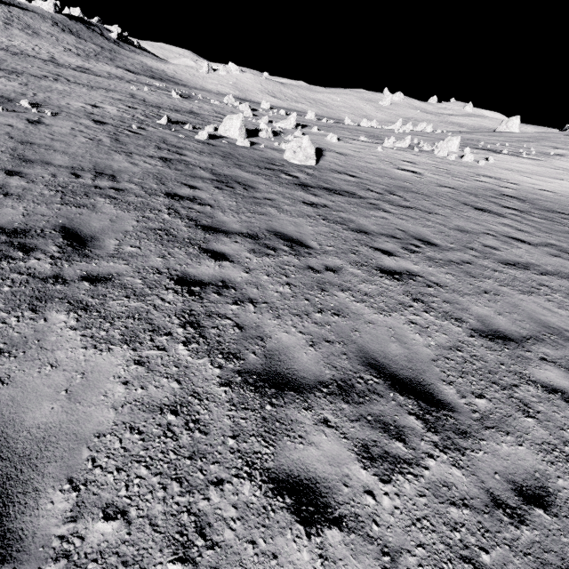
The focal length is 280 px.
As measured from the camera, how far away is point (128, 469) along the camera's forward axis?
7.59 ft

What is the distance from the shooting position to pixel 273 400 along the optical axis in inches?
122

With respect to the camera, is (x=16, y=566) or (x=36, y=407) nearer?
(x=16, y=566)

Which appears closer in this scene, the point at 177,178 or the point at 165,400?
the point at 165,400

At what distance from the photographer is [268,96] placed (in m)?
71.7

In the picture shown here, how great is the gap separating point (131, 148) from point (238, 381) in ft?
36.7

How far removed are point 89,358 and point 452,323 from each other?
5416 millimetres

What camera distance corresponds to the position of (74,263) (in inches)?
173

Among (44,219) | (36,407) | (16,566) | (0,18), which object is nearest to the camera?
(16,566)

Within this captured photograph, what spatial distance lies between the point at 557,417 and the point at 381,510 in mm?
2958

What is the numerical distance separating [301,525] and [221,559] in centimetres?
62

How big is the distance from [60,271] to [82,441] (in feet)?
9.23

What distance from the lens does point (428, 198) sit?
40.7 feet

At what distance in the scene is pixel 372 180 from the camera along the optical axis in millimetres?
13609

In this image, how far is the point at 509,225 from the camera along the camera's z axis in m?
11.0

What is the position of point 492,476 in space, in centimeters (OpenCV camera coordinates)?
(209, 192, 286)

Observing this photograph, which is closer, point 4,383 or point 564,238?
point 4,383

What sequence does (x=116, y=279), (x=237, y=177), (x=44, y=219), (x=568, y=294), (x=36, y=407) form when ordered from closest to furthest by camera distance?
(x=36, y=407) → (x=116, y=279) → (x=44, y=219) → (x=568, y=294) → (x=237, y=177)

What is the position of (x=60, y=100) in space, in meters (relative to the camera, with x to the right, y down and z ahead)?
(-13.35, -11.01, 16.98)

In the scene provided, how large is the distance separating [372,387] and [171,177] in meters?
8.44

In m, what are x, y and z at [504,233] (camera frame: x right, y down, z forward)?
(7.77, -1.81, 10.05)

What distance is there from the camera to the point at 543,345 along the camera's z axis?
4.92m

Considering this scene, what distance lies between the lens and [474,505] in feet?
8.51
